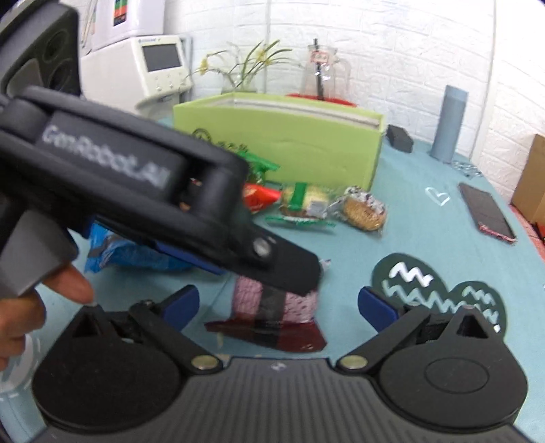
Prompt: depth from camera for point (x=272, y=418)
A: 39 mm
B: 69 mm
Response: A

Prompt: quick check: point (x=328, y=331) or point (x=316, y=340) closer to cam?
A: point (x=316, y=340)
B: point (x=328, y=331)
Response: A

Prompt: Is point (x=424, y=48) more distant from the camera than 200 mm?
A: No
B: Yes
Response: B

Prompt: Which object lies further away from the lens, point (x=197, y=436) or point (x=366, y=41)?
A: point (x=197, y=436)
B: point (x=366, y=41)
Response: B

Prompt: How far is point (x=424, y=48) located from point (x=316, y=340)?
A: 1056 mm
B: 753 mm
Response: B

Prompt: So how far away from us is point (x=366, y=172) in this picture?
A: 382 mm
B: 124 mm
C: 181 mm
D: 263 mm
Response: D

